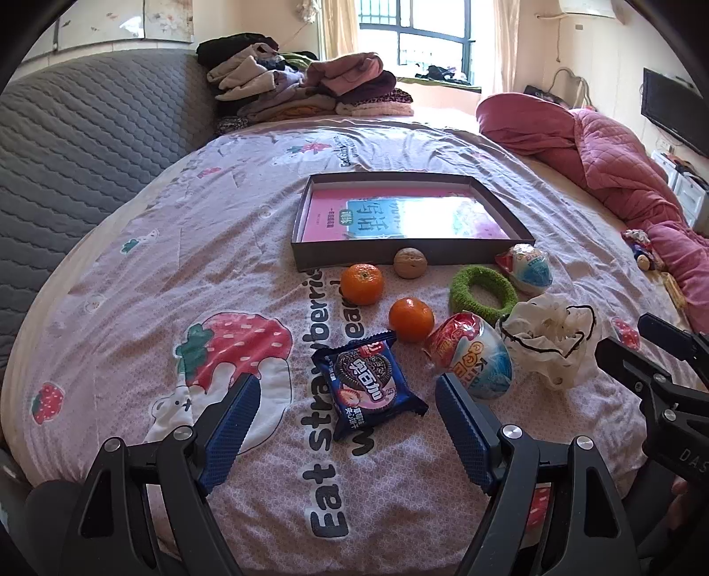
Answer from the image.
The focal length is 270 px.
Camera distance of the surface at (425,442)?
About 16.5 centimetres.
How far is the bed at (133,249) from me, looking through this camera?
About 33.4 centimetres.
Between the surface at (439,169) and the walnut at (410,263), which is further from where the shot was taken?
The surface at (439,169).
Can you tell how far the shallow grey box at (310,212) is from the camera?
About 39.0 centimetres.
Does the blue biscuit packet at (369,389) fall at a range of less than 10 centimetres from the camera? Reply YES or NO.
NO.
